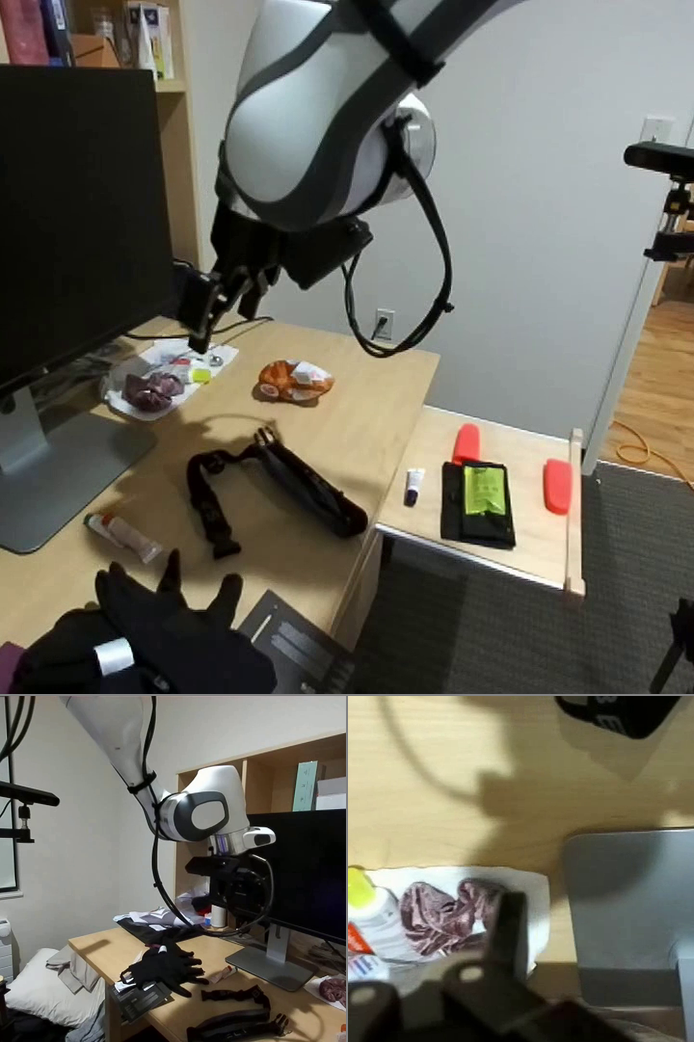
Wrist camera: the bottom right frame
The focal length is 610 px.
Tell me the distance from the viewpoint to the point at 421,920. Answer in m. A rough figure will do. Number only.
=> 0.50
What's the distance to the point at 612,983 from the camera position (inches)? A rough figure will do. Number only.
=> 22
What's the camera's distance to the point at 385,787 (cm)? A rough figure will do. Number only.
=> 44
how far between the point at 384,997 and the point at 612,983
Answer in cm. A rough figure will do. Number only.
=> 46
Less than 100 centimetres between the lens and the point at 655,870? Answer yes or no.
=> yes
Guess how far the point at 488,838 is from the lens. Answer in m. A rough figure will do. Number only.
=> 0.47
